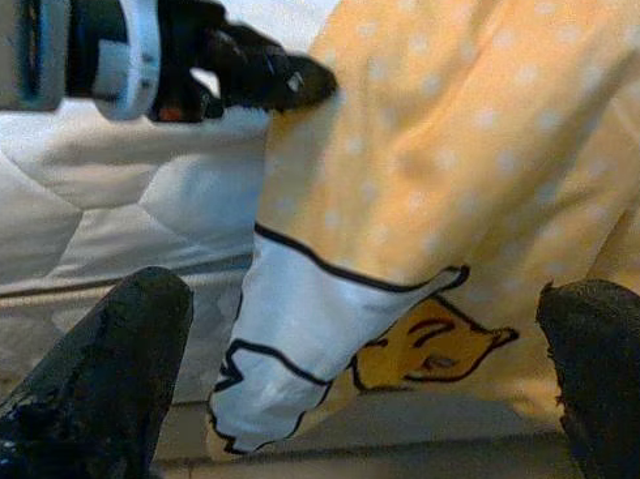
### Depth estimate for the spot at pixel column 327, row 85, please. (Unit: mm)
282 mm

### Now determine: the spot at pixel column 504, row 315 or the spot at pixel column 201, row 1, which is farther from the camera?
the spot at pixel column 504, row 315

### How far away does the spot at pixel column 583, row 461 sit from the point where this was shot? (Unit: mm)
88 mm

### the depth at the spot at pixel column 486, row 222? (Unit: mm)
288 mm

